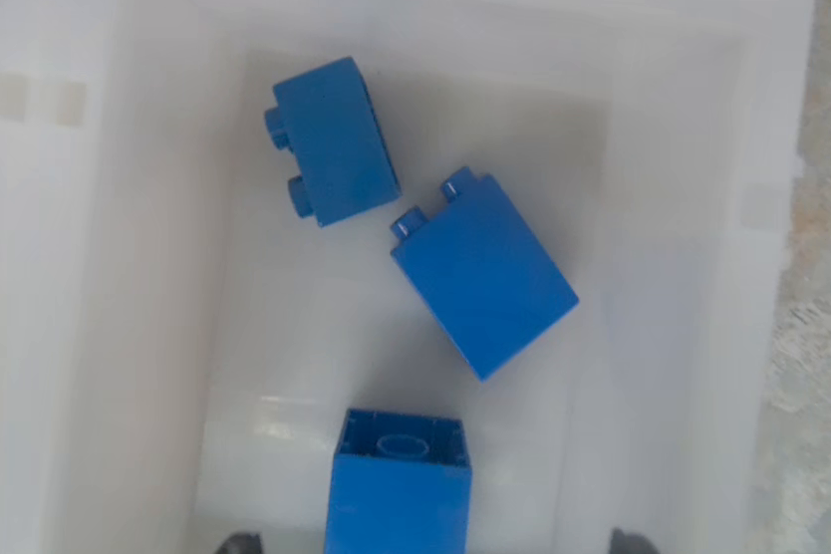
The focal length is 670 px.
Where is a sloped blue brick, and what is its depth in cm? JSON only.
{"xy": [485, 270], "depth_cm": 16.7}
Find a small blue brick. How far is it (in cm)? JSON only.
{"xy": [336, 140], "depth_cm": 15.1}
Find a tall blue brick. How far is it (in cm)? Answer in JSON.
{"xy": [397, 526], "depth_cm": 15.2}
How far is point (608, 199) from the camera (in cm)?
18.3
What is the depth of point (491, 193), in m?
0.167
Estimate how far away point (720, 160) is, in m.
0.108
